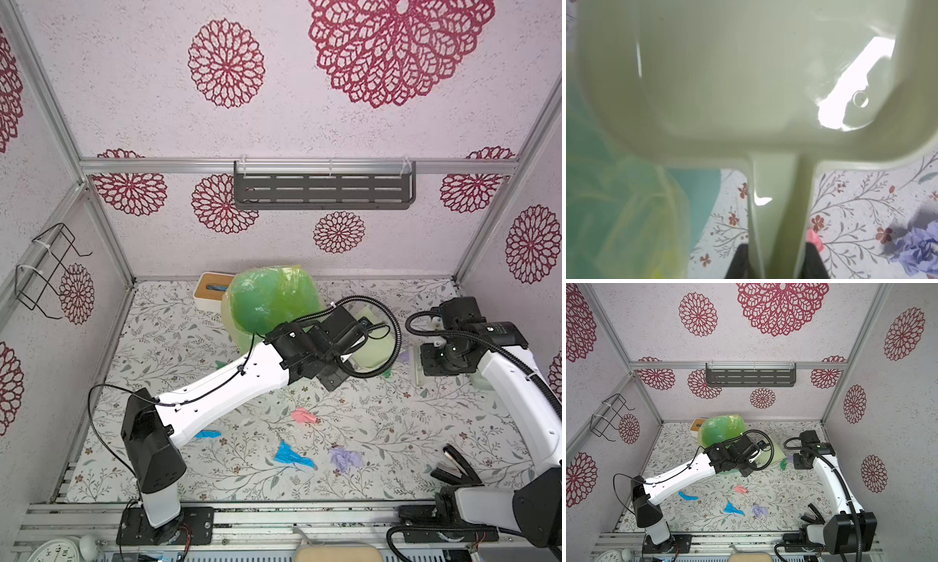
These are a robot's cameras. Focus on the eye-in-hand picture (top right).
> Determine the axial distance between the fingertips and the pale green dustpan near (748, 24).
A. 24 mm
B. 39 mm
B
